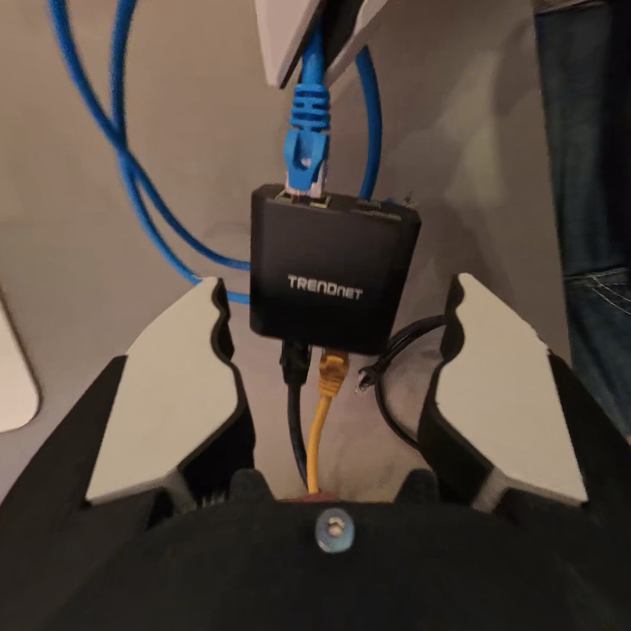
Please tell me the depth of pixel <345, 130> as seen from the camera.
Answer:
Around 24.3 centimeters.
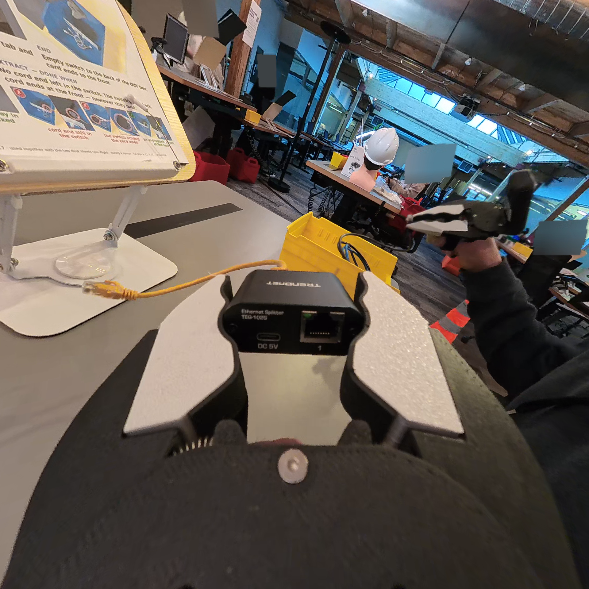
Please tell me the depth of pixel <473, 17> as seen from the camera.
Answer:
Around 288.1 centimeters.
